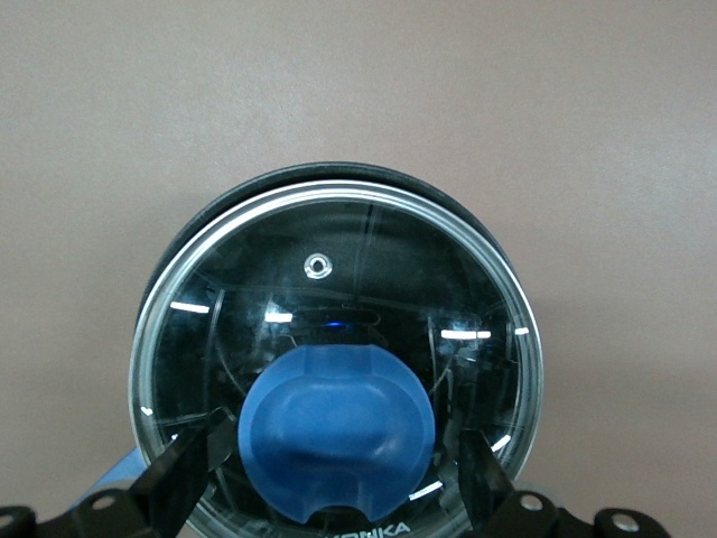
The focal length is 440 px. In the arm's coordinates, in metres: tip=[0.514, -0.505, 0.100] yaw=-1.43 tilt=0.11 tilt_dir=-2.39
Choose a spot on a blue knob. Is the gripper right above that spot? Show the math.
Blue knob: pixel (336, 416)
Going straight down, the gripper lands at: (334, 438)
Offset right in the picture: about 0.001 m
Offset up in the picture: about 0.023 m
Picture right, in the arm's axes = (cos(yaw), sin(yaw)) = (cos(-1.43), sin(-1.43)) = (0.140, -0.990)
Picture up, in the arm's axes = (-sin(yaw), cos(yaw)) = (0.990, 0.140)
Move = offset right * picture right + offset up * picture up = 0.001 * (0.140, -0.990) + 0.023 * (0.990, 0.140) = (0.023, 0.002) m
Goal = tip + move = (0.514, -0.505) + (0.023, 0.002) = (0.537, -0.503) m
Distance to move = sqrt(0.023^2 + 0.002^2) = 0.023 m
Lined up (within 0.02 m)? 0.023 >= 0.02, so no
